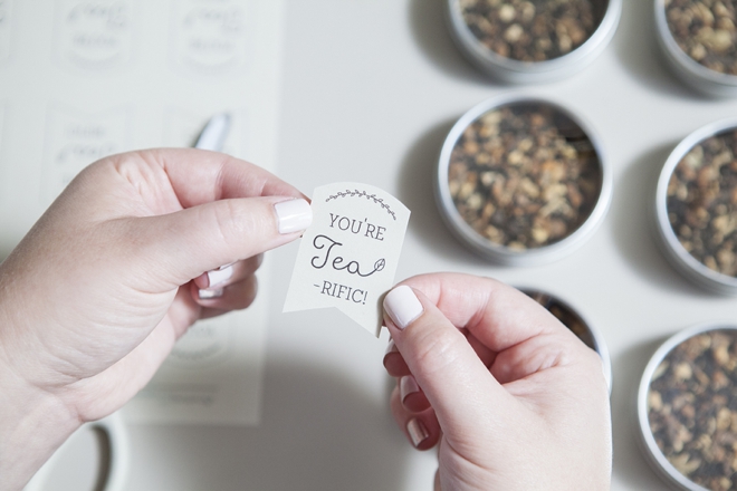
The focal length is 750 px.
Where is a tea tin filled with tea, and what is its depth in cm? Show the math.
Location: (523, 181)
Endpoints: (442, 150), (605, 212)
Apparent size = √((605 - 442)² + (212 - 150)²) = 174 px
Actual size ≈ 7.3 cm
Distance = focal length · actual size / apparent size = 750 · 7.3 / 174 = 31.5 cm
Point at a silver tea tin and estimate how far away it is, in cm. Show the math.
Location: (498, 249)
Endpoints: (442, 148), (592, 233)
Apparent size = √((592 - 442)² + (233 - 148)²) = 172 px
Actual size ≈ 7.0 cm
Distance = focal length · actual size / apparent size = 750 · 7.0 / 172 = 30.5 cm
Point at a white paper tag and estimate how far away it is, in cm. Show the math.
Location: (348, 252)
Endpoints: (332, 306), (370, 186)
Apparent size = √((370 - 332)² + (306 - 186)²) = 126 px
Actual size ≈ 3.8 cm
Distance = focal length · actual size / apparent size = 750 · 3.8 / 126 = 22.6 cm
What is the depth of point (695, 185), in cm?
31.2
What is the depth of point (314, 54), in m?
0.336
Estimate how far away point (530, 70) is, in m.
0.313
